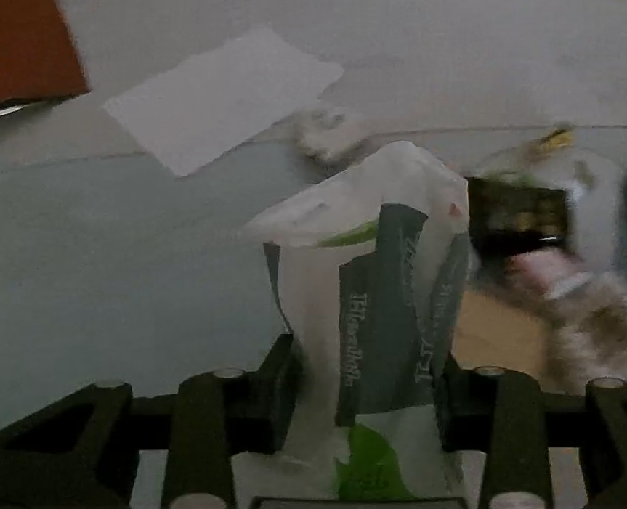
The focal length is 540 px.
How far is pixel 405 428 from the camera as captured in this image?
11.4cm

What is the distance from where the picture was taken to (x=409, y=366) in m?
0.116

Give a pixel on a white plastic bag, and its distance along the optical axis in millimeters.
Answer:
[386,286], 116 millimeters

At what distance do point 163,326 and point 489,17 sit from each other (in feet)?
1.514

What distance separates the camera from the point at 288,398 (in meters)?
0.120

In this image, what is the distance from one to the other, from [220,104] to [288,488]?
13.20 inches

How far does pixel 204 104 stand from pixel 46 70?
144 mm

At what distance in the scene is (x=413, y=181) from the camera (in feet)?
0.433

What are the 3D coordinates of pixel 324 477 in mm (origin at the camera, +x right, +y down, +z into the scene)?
(2, 51, 118)

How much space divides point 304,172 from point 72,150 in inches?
6.79

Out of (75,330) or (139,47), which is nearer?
(75,330)

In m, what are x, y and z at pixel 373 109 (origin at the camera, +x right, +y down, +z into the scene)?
(0.046, -0.113, 0.412)

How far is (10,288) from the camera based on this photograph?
29.6cm

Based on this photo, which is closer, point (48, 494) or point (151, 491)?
point (48, 494)

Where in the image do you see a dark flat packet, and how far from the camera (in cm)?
(517, 213), 32.1 cm

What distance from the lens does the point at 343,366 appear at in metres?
0.118

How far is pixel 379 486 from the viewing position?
11.0cm

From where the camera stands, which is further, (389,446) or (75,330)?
(75,330)

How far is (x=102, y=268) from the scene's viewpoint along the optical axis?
0.310 metres
